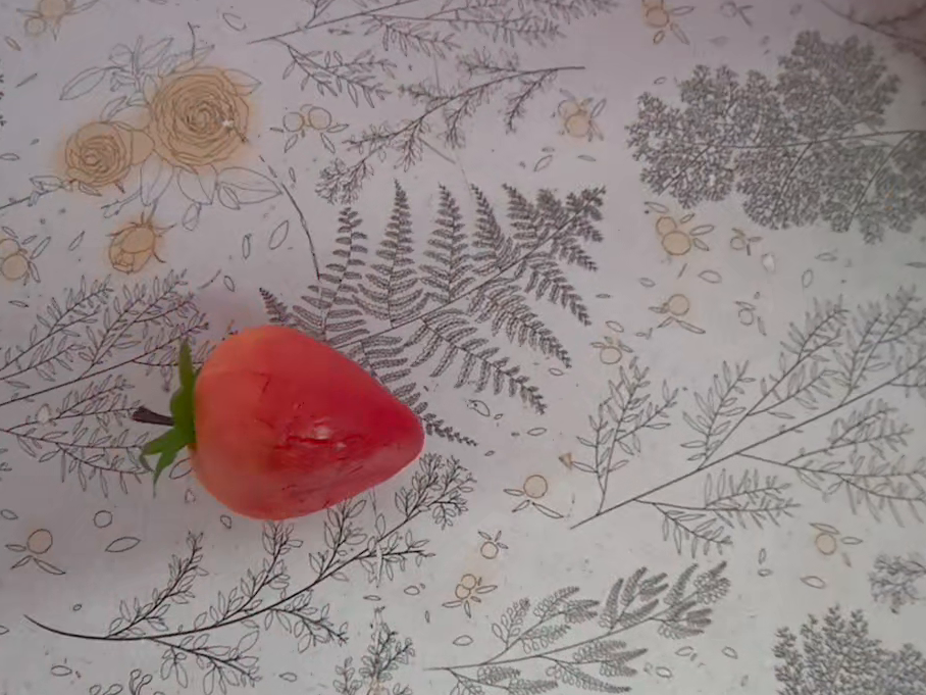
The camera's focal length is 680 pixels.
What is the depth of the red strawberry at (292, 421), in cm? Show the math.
True size ≈ 5.4 cm
Edges: (251, 518), (326, 345)
Size in pixels = √((326 - 251)² + (518 - 345)²) = 189 px
Distance from the camera = focal length · true size / size in pixels = 680 · 5.4 / 189 = 19.4 cm
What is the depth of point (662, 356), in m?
0.26
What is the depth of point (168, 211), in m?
0.27
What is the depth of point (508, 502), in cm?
24.7
